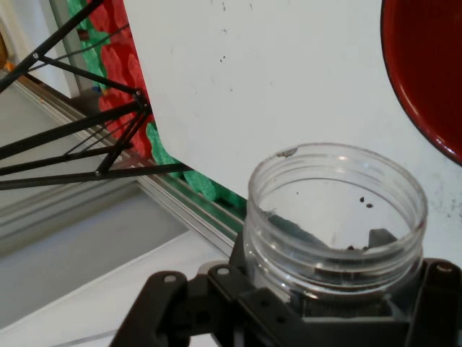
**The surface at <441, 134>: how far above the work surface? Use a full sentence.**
Relative to the work surface, the height of the surface at <441, 134> is 5.8 cm.

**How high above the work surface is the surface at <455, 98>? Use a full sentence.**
Measured up from the work surface, the surface at <455, 98> is at 3.6 cm.

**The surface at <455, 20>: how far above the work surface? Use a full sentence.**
Measured up from the work surface, the surface at <455, 20> is at 1.9 cm.

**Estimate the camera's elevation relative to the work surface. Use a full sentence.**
The lens's height over the work surface is 26.9 cm.

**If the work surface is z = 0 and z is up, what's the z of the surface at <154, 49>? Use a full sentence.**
Relative to the work surface, the height of the surface at <154, 49> is 0.0 cm.

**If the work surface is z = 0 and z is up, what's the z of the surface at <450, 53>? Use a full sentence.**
Measured up from the work surface, the surface at <450, 53> is at 2.6 cm.

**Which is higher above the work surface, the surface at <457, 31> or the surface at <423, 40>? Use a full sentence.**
Of the surface at <457, 31> and the surface at <423, 40>, the surface at <423, 40> is higher.

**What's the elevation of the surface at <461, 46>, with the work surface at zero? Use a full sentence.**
Relative to the work surface, the height of the surface at <461, 46> is 1.9 cm.

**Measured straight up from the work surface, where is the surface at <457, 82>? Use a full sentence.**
Measured up from the work surface, the surface at <457, 82> is at 2.9 cm.

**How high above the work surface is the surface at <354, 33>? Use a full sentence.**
Measured up from the work surface, the surface at <354, 33> is at 0.0 cm.

